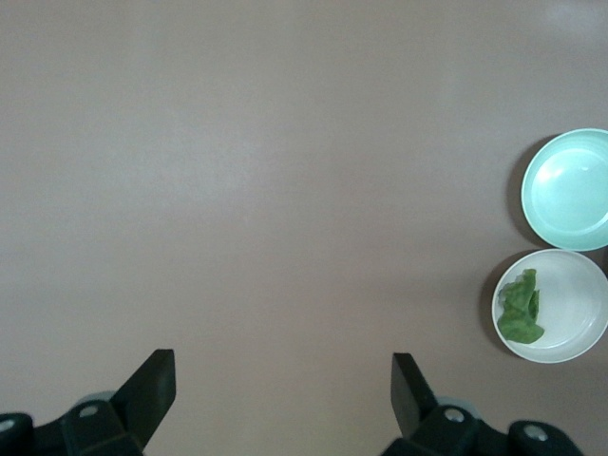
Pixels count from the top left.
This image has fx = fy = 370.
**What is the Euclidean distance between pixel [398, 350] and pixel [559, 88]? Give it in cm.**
51.6

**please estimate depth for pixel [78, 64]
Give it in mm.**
624

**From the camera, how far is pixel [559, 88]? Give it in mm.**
601

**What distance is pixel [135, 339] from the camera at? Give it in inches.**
26.4

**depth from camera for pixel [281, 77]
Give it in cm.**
61.5

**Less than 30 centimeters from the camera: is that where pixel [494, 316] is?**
No.

